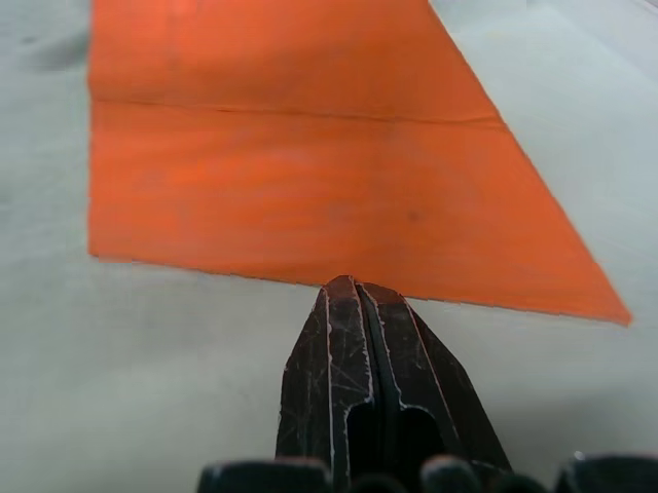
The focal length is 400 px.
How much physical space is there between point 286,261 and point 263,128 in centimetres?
4.7

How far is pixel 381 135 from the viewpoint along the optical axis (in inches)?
5.05

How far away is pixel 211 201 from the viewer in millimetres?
114

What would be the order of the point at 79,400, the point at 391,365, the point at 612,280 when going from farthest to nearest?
the point at 612,280
the point at 79,400
the point at 391,365

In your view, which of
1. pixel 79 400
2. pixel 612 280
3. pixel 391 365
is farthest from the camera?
pixel 612 280

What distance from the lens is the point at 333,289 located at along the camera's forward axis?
8.7 centimetres

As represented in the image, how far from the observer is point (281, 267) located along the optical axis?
10.6 centimetres

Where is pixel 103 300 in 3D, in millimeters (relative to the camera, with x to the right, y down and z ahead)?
(-55, 13, 97)

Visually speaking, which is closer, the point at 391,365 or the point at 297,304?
the point at 391,365

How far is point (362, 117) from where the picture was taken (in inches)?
5.15

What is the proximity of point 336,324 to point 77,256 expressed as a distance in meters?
0.074

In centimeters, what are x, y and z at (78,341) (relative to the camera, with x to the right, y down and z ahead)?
(-5.8, 2.2, 9.2)

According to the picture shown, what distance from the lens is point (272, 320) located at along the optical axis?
0.098 metres

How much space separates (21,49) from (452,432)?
170 millimetres

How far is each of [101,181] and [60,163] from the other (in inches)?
0.52

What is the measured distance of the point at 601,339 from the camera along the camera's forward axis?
10.2cm

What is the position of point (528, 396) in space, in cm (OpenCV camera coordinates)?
(4.5, 3.5, 9.1)

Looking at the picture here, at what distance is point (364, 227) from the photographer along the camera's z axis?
11.4 centimetres

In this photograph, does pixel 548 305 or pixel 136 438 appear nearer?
pixel 136 438

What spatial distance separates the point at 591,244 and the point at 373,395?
0.090m

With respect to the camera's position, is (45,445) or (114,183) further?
(114,183)

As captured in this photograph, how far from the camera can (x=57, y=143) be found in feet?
0.388

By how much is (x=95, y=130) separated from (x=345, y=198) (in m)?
0.080
